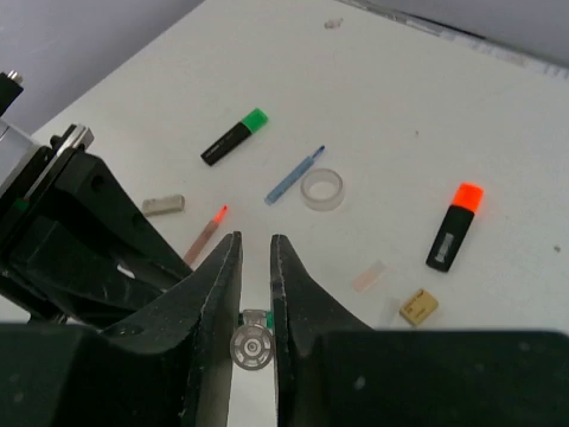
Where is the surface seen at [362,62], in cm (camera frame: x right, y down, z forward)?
(11.3, -22.1, 67.1)

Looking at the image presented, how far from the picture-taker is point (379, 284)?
19.34 inches

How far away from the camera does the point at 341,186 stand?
1.813ft

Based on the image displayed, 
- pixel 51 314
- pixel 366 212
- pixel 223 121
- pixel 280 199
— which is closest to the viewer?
pixel 51 314

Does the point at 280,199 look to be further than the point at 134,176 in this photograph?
No

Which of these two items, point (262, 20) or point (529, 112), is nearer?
point (529, 112)

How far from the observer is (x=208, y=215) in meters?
0.584

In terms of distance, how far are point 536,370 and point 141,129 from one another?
2.343ft

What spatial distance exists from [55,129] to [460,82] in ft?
2.042

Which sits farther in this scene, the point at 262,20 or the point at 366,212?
the point at 262,20

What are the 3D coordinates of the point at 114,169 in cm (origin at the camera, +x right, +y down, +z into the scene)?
(-24.6, -6.5, 66.4)

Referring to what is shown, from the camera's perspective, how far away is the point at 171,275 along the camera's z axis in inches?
9.61

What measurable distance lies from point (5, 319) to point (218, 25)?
562 millimetres

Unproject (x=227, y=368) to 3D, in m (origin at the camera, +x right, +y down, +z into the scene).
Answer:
(-0.013, 0.035, 0.107)

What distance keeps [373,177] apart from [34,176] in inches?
16.64

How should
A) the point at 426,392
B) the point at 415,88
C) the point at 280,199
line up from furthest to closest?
1. the point at 415,88
2. the point at 280,199
3. the point at 426,392

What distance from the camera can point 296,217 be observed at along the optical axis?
0.556m

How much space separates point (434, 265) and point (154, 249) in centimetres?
32.9

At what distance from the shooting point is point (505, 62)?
615 mm

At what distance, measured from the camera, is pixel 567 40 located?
0.587 metres

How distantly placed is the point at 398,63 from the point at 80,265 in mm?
568

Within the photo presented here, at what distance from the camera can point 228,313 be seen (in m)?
0.105

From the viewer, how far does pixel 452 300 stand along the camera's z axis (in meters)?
0.467
